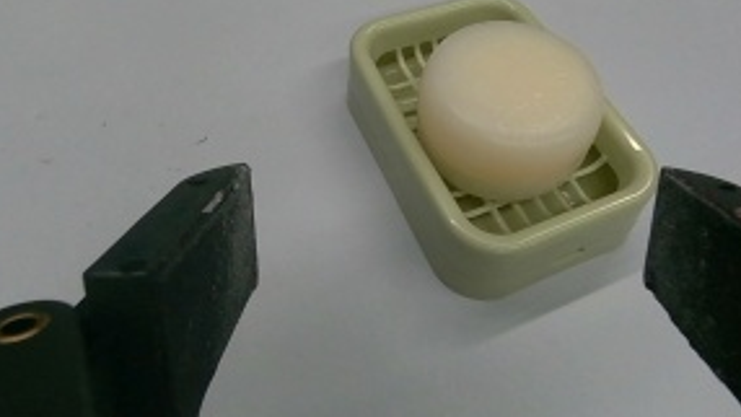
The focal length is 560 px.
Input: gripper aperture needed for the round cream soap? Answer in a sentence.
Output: I'd put it at 2.5 inches.
